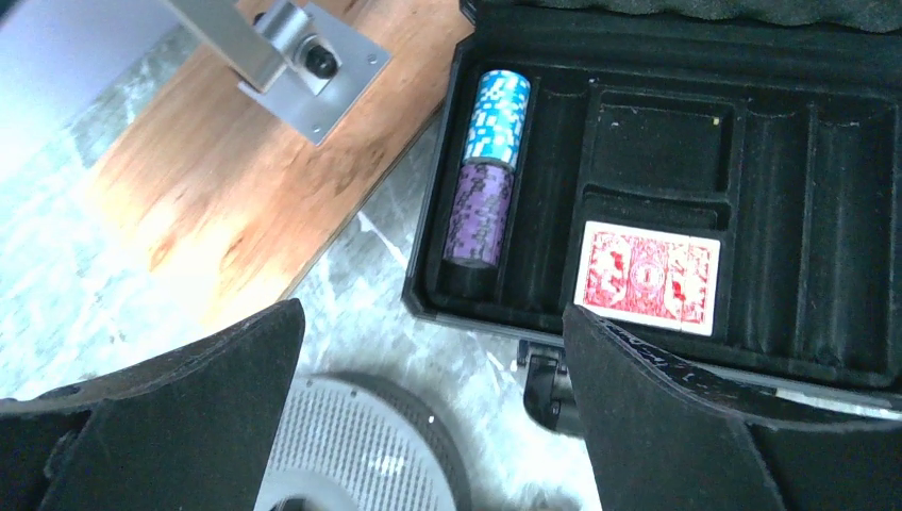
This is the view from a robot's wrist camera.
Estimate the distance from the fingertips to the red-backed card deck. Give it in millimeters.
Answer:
216 millimeters
